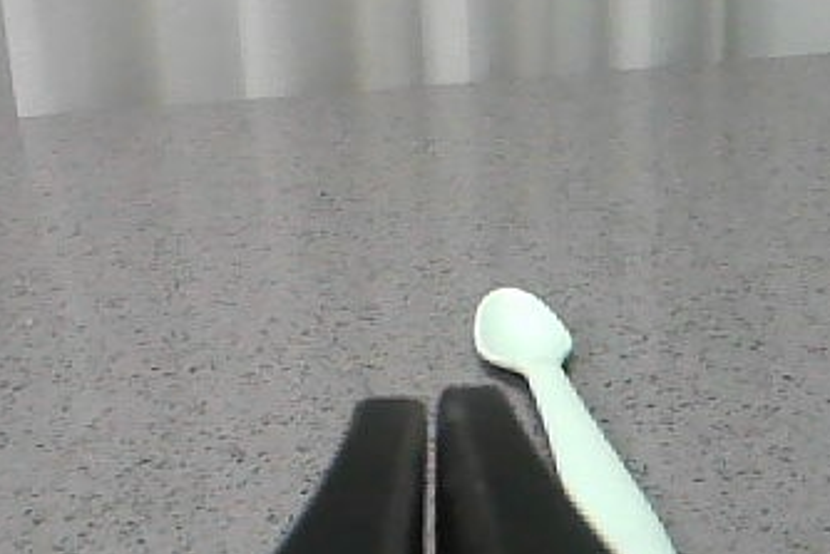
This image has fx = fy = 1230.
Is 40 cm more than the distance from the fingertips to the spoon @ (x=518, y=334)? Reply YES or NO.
YES
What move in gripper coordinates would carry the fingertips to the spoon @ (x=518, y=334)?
3.7 cm right / 13.5 cm down / 26.3 cm forward
